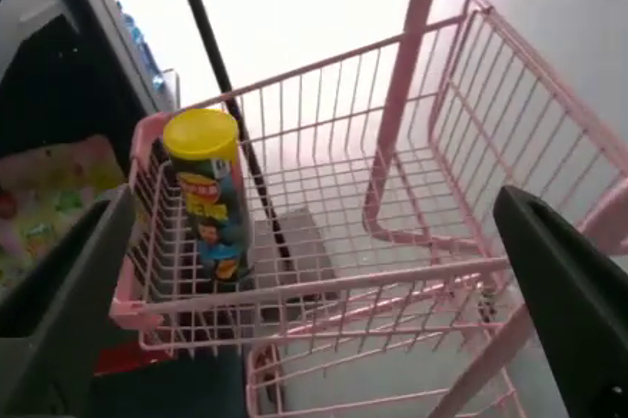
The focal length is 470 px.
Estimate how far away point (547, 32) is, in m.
1.915
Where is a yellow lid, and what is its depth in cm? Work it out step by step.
Pixel: (202, 130)
Edge pixels: (163, 134), (236, 134)
Apparent size = 236 - 163 = 73 px
Actual size: about 6.7 cm
Distance from the camera = focal length * actual size / apparent size = 470 * 6.7 / 73 = 43.1 cm
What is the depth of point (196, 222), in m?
0.492
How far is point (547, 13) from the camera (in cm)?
199.2
